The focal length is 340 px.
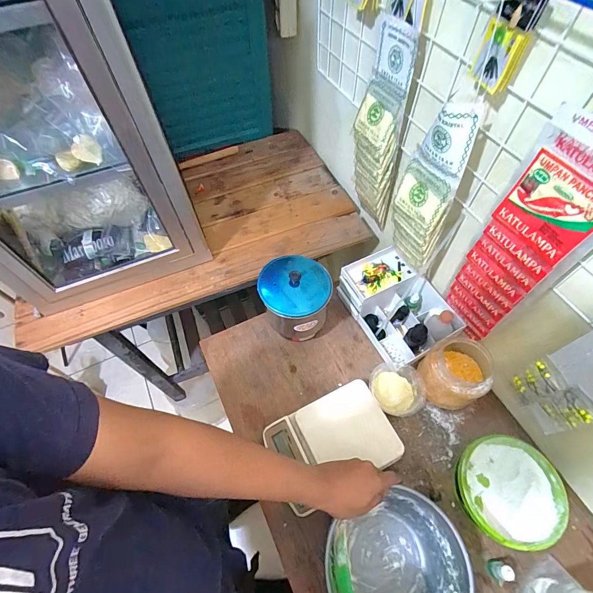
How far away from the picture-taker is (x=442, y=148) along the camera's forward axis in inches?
17.97

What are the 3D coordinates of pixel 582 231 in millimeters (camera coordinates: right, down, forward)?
(308, -70, 364)

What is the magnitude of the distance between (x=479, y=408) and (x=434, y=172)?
45.1 centimetres

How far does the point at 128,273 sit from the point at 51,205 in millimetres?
184

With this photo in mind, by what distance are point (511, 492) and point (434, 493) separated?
123 millimetres

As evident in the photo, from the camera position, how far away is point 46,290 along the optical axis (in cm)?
65.0

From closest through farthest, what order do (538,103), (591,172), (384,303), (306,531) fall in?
(591,172)
(538,103)
(306,531)
(384,303)

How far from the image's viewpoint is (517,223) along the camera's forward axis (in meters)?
0.422

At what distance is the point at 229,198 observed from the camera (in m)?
0.858

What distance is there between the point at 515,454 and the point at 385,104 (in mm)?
637

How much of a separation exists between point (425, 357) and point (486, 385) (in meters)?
0.120

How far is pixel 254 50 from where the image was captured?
0.807 m

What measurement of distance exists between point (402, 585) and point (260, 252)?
64.5 centimetres

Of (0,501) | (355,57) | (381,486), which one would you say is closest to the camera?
(0,501)

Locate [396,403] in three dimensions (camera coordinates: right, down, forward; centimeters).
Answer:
(19.3, 20.4, 64.9)

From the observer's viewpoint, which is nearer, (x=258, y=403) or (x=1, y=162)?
(x=1, y=162)

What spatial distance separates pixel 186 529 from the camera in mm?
380

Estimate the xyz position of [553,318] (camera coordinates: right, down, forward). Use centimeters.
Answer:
(37.0, 3.2, 48.8)

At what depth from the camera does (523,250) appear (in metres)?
0.429

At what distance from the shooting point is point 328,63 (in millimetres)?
697

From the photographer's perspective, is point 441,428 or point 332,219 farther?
point 332,219

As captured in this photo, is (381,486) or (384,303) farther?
(384,303)

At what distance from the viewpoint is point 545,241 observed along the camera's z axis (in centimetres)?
40.0
